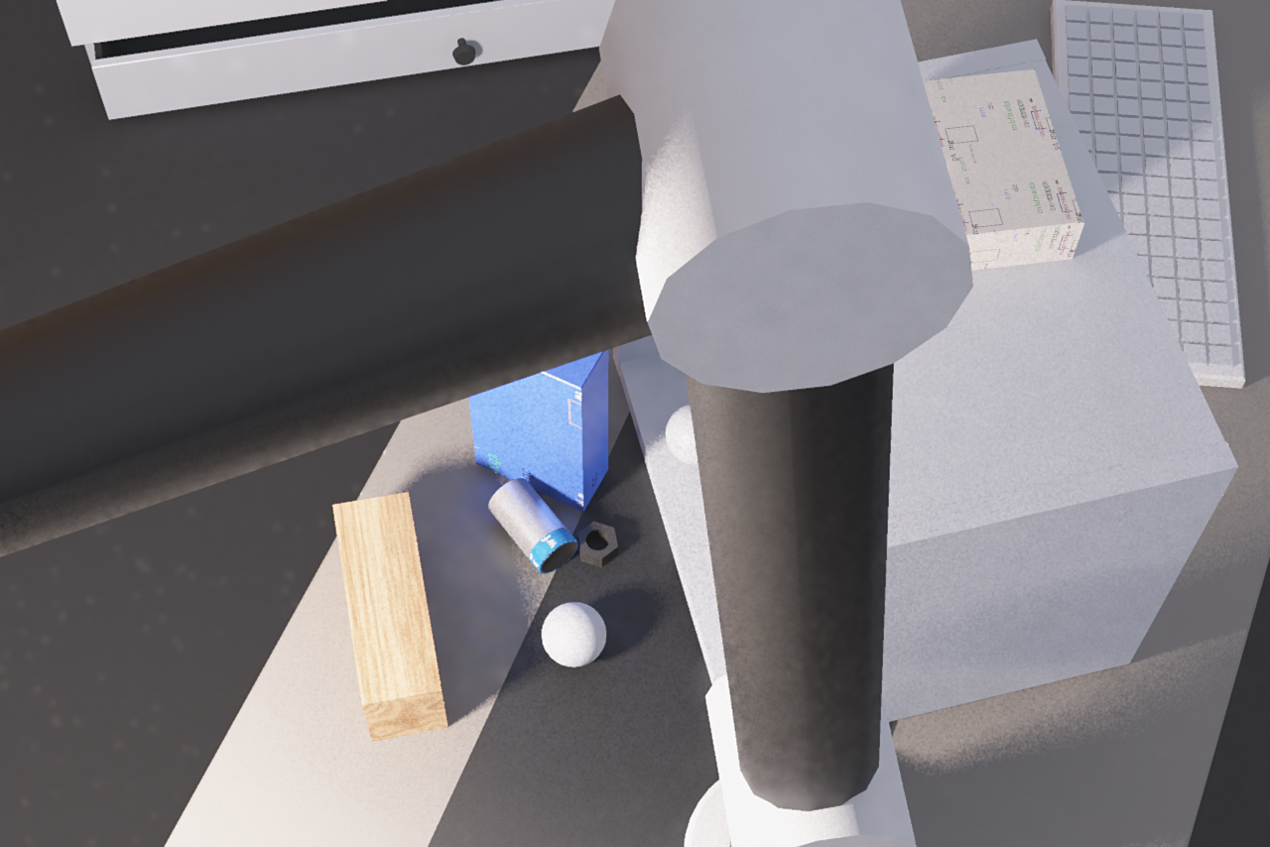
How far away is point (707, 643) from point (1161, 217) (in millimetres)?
500

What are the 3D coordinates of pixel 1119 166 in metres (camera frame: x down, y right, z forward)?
(-0.199, 0.375, 1.552)

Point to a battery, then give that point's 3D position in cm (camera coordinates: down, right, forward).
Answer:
(533,526), at (7.0, -6.9, 136.2)

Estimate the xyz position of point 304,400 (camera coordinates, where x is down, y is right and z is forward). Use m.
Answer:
(-0.008, -0.108, 0.656)

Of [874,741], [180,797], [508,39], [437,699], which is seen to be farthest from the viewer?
[508,39]

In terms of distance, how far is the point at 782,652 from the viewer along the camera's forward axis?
2.897 feet

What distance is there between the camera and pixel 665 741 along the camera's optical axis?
1.32m

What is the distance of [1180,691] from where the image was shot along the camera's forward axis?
1.34m

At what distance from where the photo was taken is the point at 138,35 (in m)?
2.15

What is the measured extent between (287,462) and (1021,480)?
1184 millimetres

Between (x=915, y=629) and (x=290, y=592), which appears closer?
(x=915, y=629)

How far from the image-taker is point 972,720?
4.368ft

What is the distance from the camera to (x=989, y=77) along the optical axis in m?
1.21

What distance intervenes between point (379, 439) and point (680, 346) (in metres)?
1.57

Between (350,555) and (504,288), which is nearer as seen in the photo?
(504,288)

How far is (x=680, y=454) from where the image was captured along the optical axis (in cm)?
138.3

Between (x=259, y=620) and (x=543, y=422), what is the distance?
2.687 ft

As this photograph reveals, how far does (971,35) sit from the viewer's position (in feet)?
5.37

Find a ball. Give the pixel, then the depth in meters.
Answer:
[573, 634], 1.312 meters
